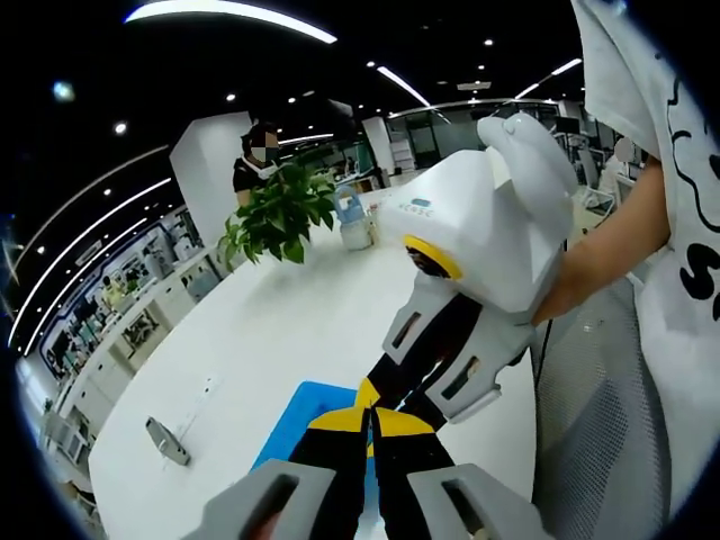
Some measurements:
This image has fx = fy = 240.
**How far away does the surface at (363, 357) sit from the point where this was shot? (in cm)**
37.8 cm

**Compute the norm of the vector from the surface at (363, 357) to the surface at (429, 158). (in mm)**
5296 mm

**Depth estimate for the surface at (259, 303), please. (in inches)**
25.4 in

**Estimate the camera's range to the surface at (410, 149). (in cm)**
440.7 cm

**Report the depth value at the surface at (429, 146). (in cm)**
442.3 cm

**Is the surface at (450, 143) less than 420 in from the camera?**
yes

